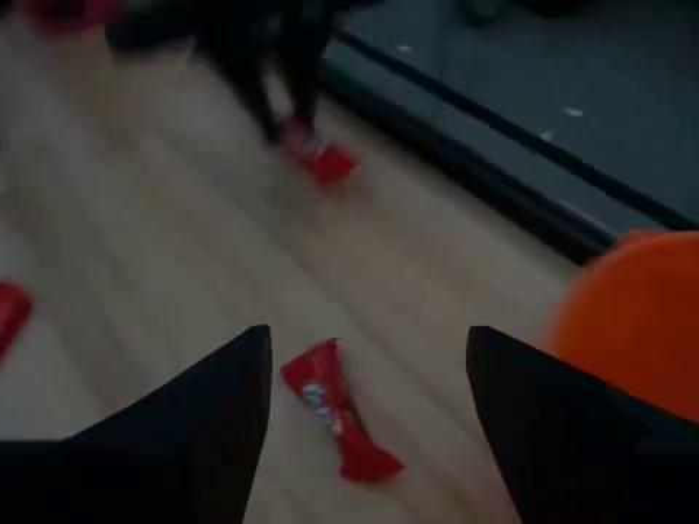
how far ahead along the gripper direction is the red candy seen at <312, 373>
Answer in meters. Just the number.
0.12

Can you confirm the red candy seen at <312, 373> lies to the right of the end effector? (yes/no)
No

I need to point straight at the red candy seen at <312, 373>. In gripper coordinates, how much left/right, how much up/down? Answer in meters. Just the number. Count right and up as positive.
(-0.02, -0.09)

